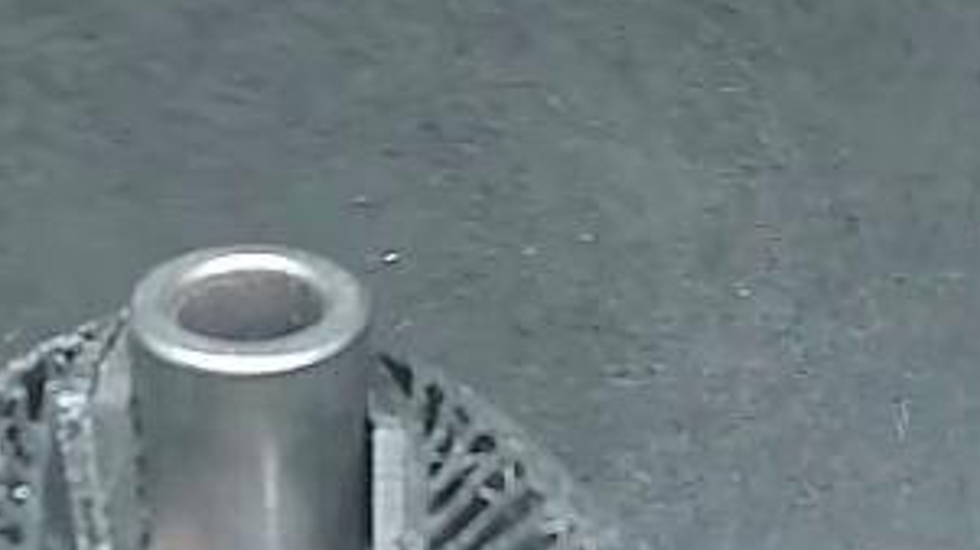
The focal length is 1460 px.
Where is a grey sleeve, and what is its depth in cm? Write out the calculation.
Pixel: (255, 480)
Opposite edges: (146, 500), (373, 480)
Apparent size = sqrt((373 - 146)^2 + (500 - 480)^2) = 228 px
Actual size: about 2.0 cm
Distance = focal length * actual size / apparent size = 1460 * 2.0 / 228 = 12.8 cm
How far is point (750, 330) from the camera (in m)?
0.24
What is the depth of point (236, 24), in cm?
23.1
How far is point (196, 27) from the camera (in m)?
0.23
